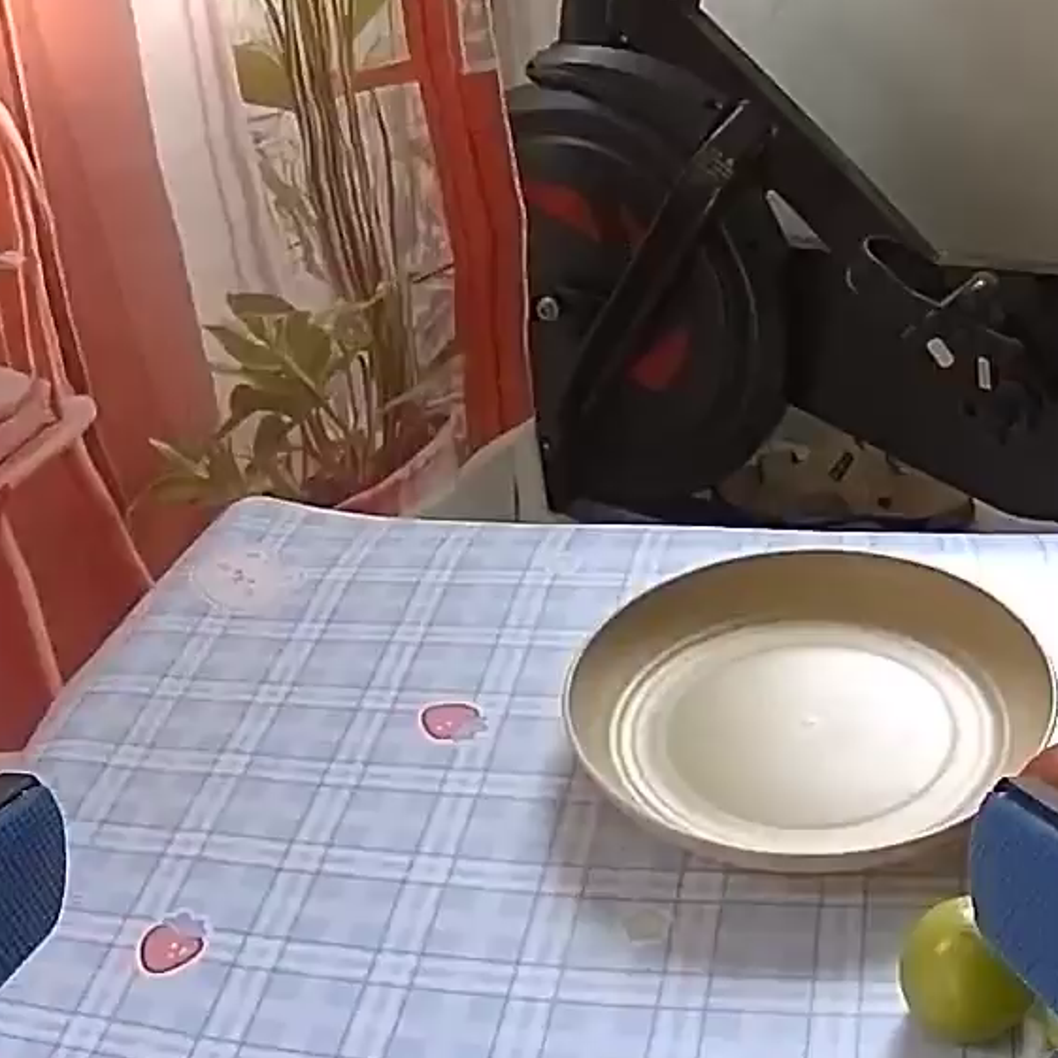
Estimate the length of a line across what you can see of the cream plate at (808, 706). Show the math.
Physical span ≈ 19.3 cm
Edges: (566, 710), (1053, 710)
Span in the image = 1053 − 566 = 487 px
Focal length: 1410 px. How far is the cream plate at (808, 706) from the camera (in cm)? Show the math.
Distance from the camera = focal length × physical span ÷ span in the image = 1410 × 19.3 ÷ 487 = 55.9 cm
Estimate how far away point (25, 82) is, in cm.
94.2
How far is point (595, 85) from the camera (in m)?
1.368
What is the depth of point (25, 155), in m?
0.959
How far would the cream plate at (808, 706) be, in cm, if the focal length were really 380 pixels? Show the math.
Distance from the camera = focal length × physical span ÷ span in the image = 380 × 19.3 ÷ 487 = 15.1 cm
